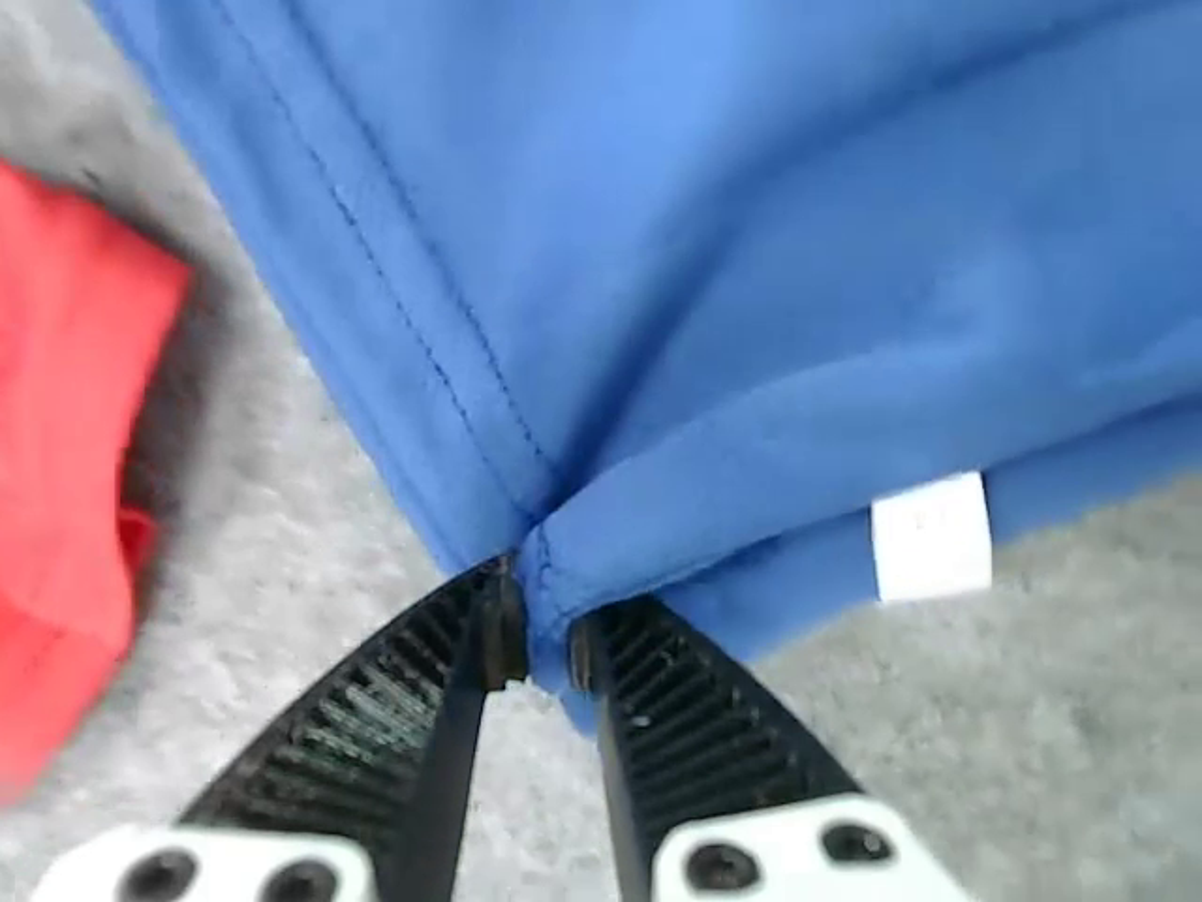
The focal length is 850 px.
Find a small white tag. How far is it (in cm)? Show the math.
Pixel: (930, 536)
Opposite edges: (872, 545), (989, 530)
Size in pixels = √((989 - 872)² + (545 - 530)²) = 118 px
True size ≈ 1.6 cm
Depth = focal length × true size / size in pixels = 850 × 1.6 / 118 = 11.5 cm
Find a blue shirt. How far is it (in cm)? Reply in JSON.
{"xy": [752, 282], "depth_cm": 11.2}
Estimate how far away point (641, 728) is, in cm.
9.3
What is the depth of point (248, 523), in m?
0.138
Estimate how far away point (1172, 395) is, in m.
0.110
